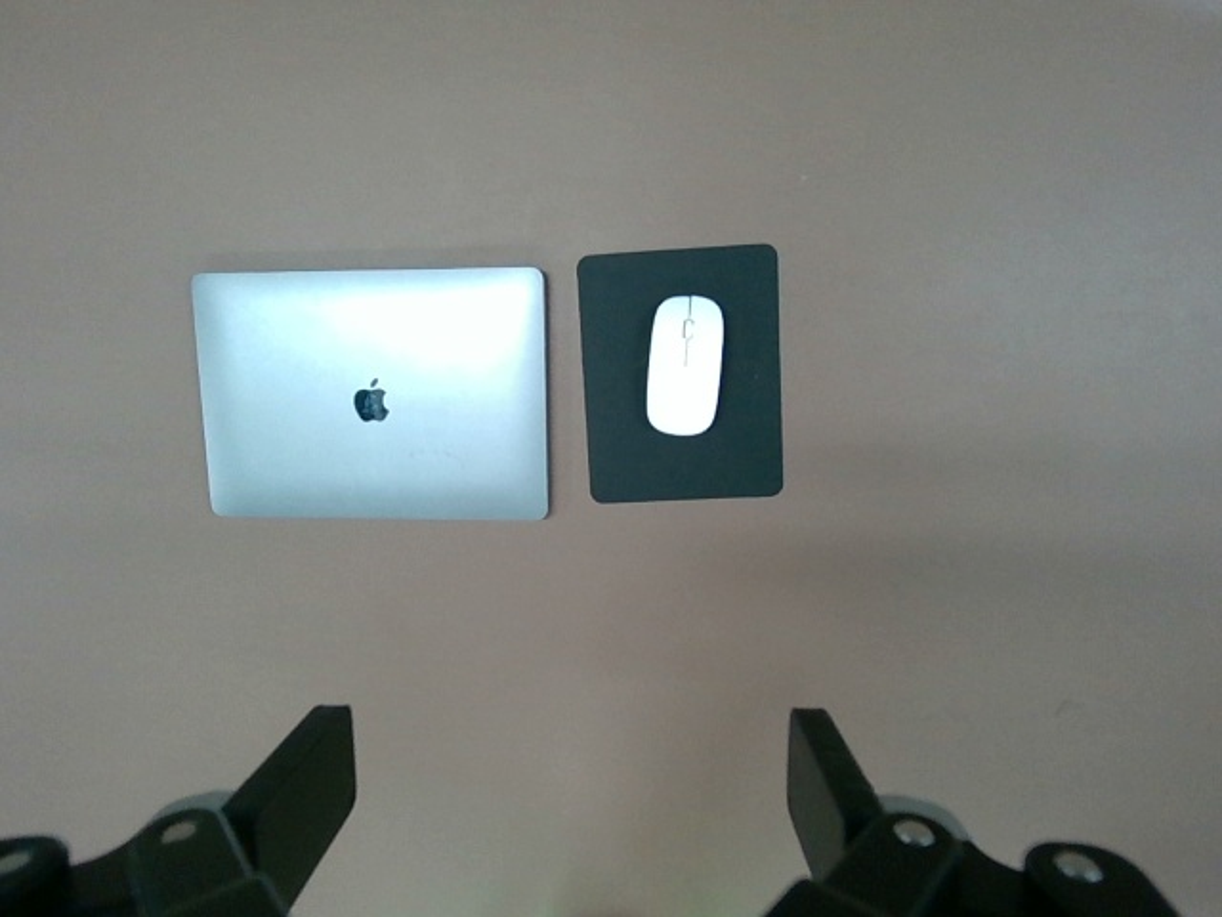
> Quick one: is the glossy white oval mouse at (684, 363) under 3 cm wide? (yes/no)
No.
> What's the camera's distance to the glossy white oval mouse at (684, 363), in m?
0.600 m.
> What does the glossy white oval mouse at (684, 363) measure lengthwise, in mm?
113 mm.
